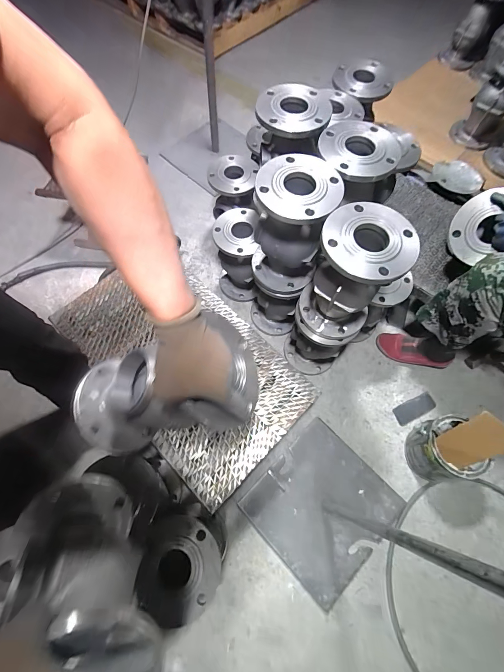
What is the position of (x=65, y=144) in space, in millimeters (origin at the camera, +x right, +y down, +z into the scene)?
(-145, -149, 240)

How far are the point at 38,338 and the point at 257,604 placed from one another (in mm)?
840

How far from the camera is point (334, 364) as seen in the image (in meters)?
1.05

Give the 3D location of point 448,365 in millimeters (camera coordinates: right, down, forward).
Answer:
(667, 99, 1049)

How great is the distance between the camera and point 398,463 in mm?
937

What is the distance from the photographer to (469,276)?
71.0cm

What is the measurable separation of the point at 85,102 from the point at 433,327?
0.93m

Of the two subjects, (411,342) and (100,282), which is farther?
(411,342)

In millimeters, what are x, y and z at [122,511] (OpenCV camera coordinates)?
(-229, 309, 544)

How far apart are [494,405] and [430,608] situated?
2.077 ft

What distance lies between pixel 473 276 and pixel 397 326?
455 millimetres

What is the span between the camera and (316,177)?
0.62 metres

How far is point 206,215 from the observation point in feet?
4.26

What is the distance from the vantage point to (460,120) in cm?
146.2

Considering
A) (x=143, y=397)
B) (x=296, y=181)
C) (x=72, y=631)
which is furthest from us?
(x=296, y=181)

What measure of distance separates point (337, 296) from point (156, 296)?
0.43m

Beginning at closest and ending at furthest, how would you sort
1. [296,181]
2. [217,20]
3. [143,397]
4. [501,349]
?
[143,397] < [296,181] < [501,349] < [217,20]

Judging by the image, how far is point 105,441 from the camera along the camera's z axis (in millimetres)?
545

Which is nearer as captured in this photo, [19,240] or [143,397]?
[143,397]

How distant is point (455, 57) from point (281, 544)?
8.171 feet

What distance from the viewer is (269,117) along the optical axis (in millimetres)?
704

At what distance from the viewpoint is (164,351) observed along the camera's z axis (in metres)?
0.34
